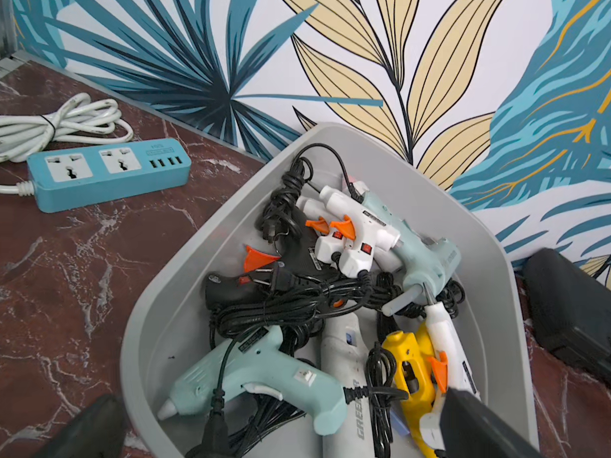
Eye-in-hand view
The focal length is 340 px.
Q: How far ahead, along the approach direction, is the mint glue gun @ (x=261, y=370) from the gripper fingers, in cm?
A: 12
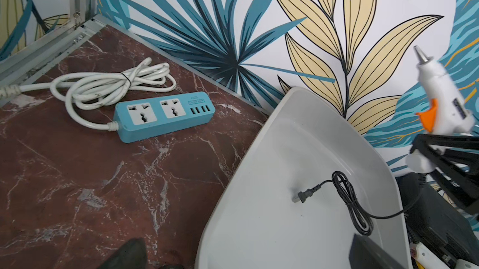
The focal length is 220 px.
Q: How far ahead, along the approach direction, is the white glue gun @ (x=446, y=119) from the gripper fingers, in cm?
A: 18
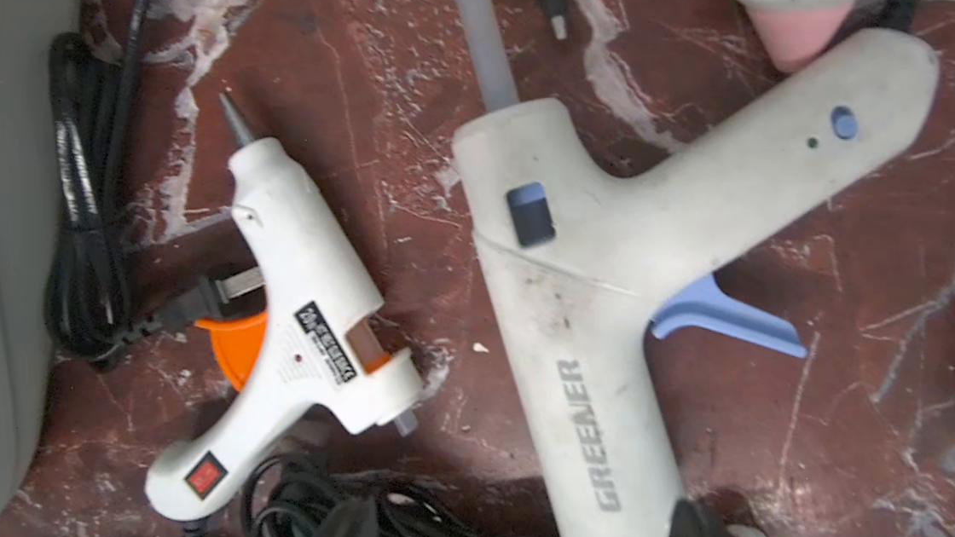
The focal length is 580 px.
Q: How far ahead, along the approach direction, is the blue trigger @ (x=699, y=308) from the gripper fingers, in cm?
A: 9
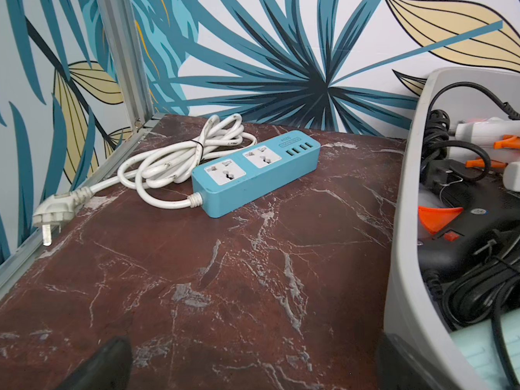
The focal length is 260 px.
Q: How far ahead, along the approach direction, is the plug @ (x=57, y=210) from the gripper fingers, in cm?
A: 16
